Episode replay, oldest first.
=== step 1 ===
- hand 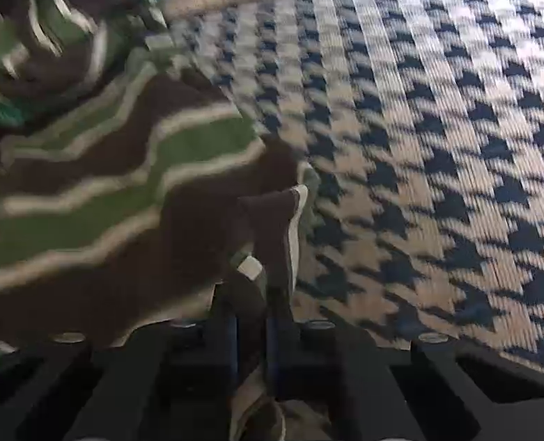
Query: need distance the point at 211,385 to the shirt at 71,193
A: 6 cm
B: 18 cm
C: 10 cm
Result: B: 18 cm
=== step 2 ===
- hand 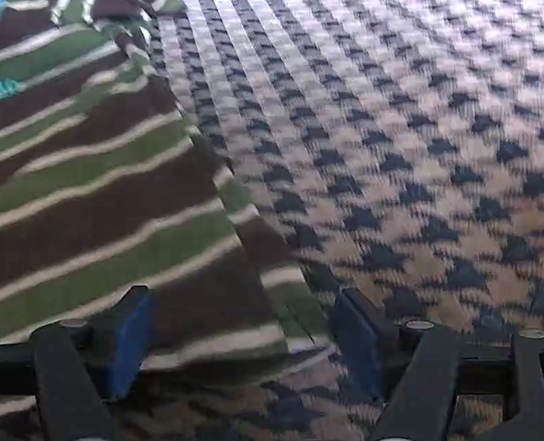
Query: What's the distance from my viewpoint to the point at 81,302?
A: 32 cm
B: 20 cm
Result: B: 20 cm
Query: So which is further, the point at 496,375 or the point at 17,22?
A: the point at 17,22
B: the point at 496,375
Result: A: the point at 17,22
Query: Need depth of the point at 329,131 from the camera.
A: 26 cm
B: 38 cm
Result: A: 26 cm
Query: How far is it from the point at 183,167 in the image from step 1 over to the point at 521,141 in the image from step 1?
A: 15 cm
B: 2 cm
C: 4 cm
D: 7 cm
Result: A: 15 cm
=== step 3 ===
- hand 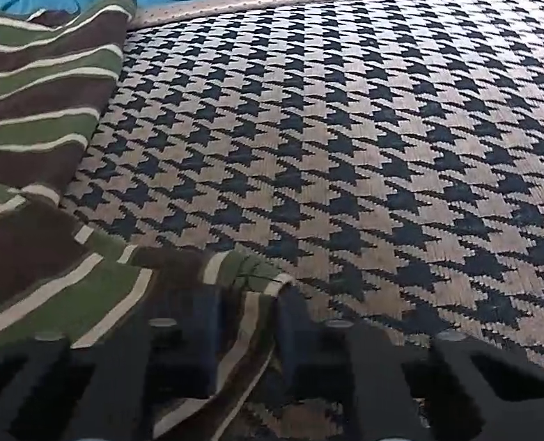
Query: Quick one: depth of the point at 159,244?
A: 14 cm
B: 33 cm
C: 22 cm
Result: C: 22 cm
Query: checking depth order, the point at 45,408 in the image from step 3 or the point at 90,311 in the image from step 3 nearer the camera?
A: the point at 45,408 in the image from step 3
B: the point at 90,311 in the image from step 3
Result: A: the point at 45,408 in the image from step 3
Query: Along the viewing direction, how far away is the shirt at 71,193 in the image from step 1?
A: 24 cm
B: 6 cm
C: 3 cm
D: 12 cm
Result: A: 24 cm
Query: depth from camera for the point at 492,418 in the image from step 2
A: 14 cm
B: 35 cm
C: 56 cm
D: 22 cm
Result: A: 14 cm
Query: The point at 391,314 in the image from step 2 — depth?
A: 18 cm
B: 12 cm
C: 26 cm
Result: A: 18 cm
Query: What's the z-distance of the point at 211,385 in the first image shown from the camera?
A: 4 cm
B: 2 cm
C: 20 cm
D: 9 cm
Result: D: 9 cm
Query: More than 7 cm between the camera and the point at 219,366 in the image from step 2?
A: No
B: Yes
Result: B: Yes
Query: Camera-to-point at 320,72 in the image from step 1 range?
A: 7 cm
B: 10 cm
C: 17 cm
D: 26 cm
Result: D: 26 cm
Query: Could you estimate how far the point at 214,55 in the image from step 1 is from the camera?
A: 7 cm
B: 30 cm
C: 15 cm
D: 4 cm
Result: B: 30 cm
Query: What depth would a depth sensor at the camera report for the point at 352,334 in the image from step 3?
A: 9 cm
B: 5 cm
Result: A: 9 cm
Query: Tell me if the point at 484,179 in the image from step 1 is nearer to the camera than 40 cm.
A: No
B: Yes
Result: B: Yes
